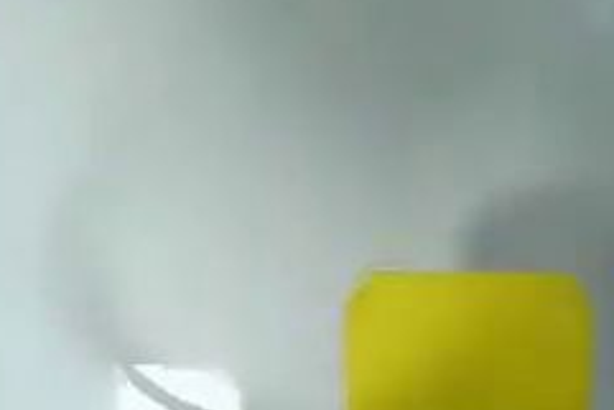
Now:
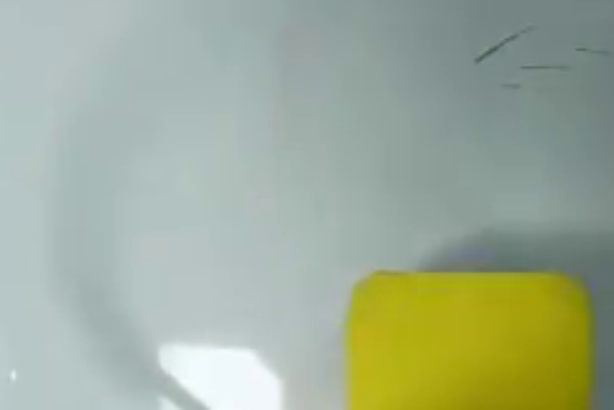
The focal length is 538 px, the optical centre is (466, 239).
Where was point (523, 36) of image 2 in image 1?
out of view
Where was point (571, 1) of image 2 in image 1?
out of view
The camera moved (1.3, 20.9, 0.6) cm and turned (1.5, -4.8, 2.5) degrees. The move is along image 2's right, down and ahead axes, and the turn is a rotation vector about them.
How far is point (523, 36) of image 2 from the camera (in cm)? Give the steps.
Match in image 1: out of view, so can't triangulate
Estimated depth ≈ 15.7 cm
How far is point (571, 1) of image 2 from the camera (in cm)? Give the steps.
Match in image 1: out of view, so can't triangulate
Estimated depth ≈ 15.9 cm
